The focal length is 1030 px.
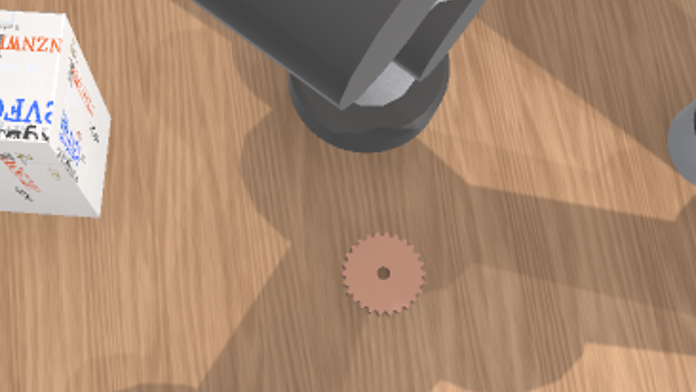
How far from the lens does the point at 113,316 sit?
613mm

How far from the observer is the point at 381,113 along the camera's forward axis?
620 millimetres

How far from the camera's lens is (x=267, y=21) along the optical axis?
30.2cm

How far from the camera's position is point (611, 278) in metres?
0.646

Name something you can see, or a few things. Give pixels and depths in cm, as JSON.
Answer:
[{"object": "gear", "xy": [396, 269], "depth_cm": 62.7}]

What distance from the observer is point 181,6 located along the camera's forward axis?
26.06 inches

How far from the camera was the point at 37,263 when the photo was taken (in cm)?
61.6

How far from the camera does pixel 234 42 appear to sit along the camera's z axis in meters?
0.659
